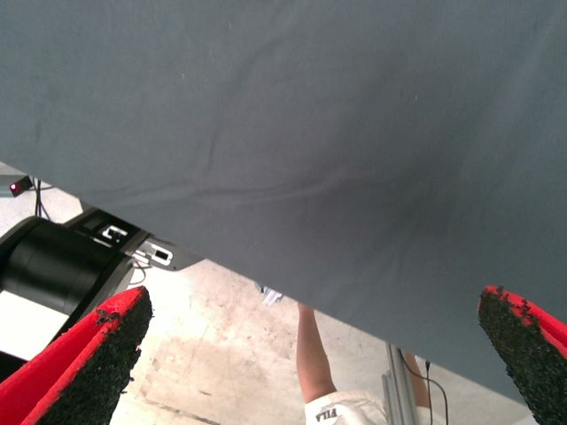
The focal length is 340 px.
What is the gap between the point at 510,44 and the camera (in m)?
0.178

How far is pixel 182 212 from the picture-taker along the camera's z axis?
0.268m

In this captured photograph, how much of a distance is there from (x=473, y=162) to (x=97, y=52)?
24.4 cm

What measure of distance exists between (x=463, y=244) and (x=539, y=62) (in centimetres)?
13.0

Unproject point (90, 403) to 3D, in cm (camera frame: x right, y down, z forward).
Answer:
(-4.0, 4.0, 6.9)

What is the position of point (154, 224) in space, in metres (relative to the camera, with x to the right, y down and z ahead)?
(-0.110, 0.014, 0.276)

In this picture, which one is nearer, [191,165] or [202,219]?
[191,165]

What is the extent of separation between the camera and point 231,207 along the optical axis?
0.261m

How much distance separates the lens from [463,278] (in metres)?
0.272

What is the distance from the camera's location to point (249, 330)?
170.1 centimetres

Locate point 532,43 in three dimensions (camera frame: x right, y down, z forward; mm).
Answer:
(128, -86, 177)

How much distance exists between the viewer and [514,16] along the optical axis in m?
0.172

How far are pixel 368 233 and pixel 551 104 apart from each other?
0.450 ft

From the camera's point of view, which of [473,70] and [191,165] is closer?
[473,70]

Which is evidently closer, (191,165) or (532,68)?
(532,68)

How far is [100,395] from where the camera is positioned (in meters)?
0.071

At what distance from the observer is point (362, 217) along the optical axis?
253 mm

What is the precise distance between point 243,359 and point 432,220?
181.0 cm

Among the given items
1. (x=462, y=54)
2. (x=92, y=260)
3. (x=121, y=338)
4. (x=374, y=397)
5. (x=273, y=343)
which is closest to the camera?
(x=121, y=338)

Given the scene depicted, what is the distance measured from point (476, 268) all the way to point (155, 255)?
96.8 cm

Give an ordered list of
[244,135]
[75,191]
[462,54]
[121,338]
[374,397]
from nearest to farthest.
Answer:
1. [121,338]
2. [462,54]
3. [244,135]
4. [75,191]
5. [374,397]

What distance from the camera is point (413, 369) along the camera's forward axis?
105.4 cm

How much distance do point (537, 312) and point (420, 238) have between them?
0.182m
